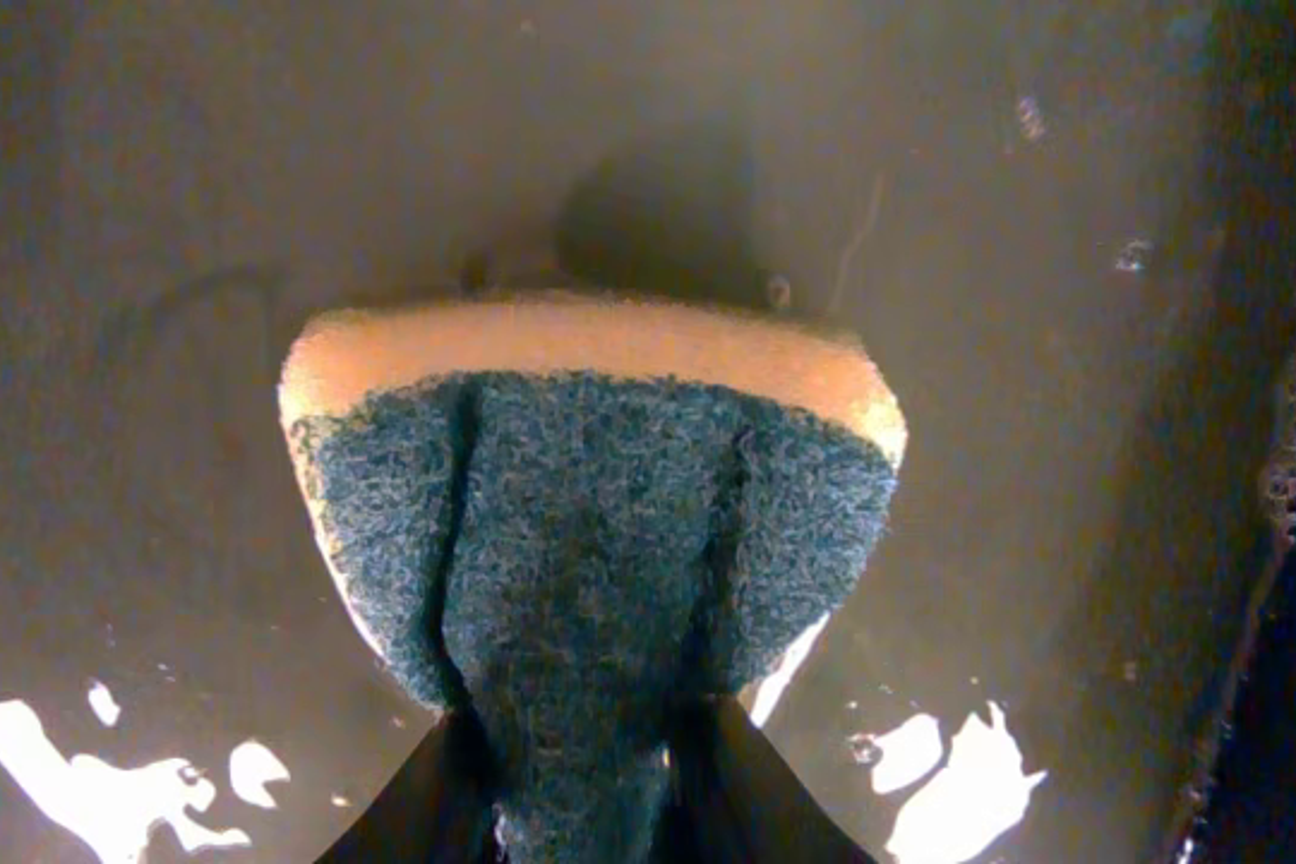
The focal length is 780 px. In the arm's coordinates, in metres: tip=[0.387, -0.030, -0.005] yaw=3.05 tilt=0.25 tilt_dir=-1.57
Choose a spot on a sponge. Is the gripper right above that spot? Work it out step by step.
Sponge: pixel (594, 466)
Going straight down, the gripper lands at: (590, 709)
Error right in the picture: about 0.001 m
Error up in the picture: about 0.033 m
Picture right, in the arm's axes = (cos(yaw), sin(yaw)) = (cos(3.05), sin(3.05)) = (-0.996, 0.091)
Picture up, in the arm's axes = (-sin(yaw), cos(yaw)) = (-0.091, -0.996)
Move = error right * picture right + error up * picture up = 0.001 * (-0.996, 0.091) + 0.033 * (-0.091, -0.996) = (-0.004, -0.033) m
New position = tip + move = (0.387, -0.030) + (-0.004, -0.033) = (0.383, -0.063) m
Length of the move = sqrt((-0.004)^2 + (-0.033)^2) = 0.033 m
Lined up (within 0.02 m)? 0.033 >= 0.02, so no
